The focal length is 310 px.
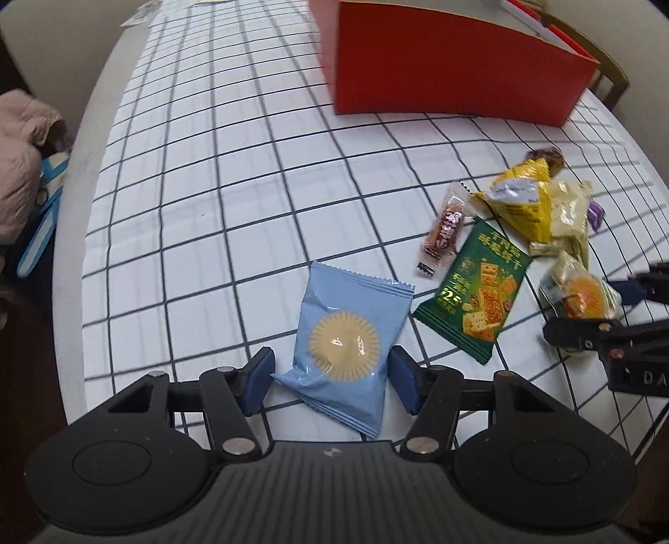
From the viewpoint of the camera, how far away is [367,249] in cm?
19.8

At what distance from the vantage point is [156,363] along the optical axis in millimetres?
165

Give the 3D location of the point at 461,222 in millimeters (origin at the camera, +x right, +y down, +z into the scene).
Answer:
(84, -36, 189)

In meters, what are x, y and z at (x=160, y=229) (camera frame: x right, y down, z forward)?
(-0.124, -0.036, 0.202)

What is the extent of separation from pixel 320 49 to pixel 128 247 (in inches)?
10.91

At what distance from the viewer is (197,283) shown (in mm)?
186

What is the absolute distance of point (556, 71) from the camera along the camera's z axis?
0.19 metres

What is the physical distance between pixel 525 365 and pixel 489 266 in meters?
0.07

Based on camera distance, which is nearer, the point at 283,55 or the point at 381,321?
the point at 381,321

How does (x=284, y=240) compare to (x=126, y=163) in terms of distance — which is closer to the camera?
(x=284, y=240)

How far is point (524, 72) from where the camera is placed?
201 mm

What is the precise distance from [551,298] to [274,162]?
22.2cm

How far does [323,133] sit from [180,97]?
17.8cm

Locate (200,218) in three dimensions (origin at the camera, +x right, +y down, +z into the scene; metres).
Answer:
(-0.092, -0.042, 0.205)

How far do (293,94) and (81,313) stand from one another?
0.27 metres

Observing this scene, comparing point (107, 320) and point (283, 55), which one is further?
point (283, 55)

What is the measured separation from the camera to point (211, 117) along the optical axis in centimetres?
25.2

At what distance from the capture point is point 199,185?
21.7 cm

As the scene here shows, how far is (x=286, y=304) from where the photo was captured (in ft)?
0.60

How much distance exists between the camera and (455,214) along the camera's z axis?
7.46 inches

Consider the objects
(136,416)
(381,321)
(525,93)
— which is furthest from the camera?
(525,93)

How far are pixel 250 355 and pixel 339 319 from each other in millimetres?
57

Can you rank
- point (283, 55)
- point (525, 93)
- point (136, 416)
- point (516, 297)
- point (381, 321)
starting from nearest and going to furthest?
1. point (136, 416)
2. point (381, 321)
3. point (516, 297)
4. point (525, 93)
5. point (283, 55)
